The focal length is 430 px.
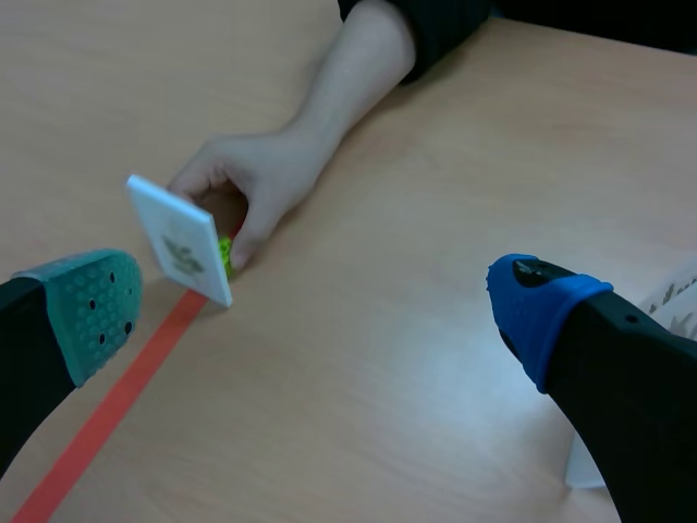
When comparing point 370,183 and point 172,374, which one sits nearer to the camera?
point 172,374

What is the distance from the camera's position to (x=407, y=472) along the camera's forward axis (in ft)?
0.89

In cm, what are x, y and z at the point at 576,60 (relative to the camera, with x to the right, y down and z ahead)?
(26.3, -23.6, 50.0)

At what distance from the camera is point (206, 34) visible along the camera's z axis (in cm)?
53.4

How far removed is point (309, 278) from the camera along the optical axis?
0.35 m

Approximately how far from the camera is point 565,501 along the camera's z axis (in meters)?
0.26

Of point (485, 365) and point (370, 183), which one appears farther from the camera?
point (370, 183)

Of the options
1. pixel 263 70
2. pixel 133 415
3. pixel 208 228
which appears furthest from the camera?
pixel 263 70

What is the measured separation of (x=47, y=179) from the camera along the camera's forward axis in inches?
16.00

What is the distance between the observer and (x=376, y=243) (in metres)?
0.36

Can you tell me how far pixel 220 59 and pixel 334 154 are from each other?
214 mm

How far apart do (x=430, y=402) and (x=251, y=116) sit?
338 mm

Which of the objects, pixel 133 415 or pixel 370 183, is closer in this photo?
pixel 133 415

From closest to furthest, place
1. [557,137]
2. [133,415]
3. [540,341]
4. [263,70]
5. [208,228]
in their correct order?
1. [540,341]
2. [208,228]
3. [133,415]
4. [557,137]
5. [263,70]

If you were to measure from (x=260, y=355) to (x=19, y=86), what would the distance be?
1.484ft

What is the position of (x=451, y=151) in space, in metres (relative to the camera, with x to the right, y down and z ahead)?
(0.095, -0.106, 0.421)

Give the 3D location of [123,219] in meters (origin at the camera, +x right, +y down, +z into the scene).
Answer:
(-0.208, -0.036, 0.379)

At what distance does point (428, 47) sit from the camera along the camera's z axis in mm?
411

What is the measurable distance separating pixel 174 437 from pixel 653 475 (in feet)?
0.94

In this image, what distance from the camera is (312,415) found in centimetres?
28.9

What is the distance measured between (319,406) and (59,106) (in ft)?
1.45

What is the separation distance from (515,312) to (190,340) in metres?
0.27

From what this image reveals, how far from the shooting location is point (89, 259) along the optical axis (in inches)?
3.75
